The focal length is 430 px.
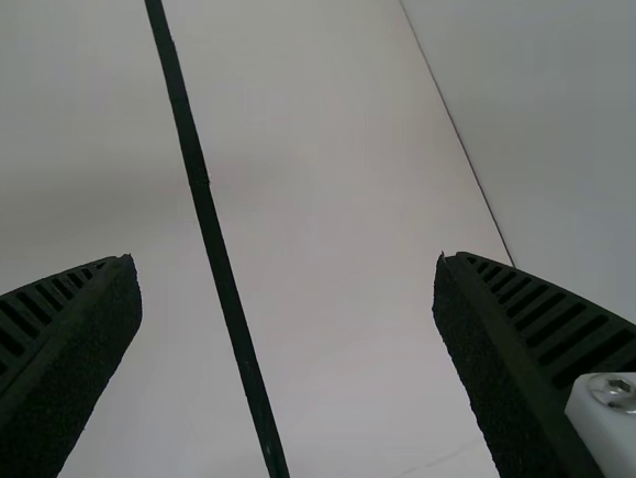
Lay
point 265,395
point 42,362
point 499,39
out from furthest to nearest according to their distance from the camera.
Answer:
point 499,39
point 265,395
point 42,362

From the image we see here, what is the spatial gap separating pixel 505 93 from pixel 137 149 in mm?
381

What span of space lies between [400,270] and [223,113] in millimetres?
251

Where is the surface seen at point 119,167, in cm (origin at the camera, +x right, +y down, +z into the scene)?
(-19.3, -6.9, 41.7)

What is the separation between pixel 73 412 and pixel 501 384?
0.079 metres

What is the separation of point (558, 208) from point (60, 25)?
54.3 centimetres

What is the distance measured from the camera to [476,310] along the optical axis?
8.9cm

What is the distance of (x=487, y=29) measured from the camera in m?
0.449

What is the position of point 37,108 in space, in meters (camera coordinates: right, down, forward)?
(-0.274, -0.128, 0.417)

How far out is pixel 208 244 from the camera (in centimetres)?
41.3

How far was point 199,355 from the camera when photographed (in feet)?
1.250

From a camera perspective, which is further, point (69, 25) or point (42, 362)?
point (69, 25)

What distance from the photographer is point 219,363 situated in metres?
0.383

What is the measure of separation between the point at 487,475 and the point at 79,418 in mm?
426

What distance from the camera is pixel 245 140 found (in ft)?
1.498

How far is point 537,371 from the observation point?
2.79 inches

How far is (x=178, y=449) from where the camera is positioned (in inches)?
13.95

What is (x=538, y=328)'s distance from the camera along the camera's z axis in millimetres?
80

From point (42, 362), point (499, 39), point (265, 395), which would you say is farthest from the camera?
point (499, 39)

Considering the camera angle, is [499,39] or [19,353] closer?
[19,353]

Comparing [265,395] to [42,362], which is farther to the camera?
[265,395]

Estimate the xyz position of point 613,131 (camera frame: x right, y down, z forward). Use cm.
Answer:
(24.4, -8.9, 35.2)

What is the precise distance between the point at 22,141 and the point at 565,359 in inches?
18.72
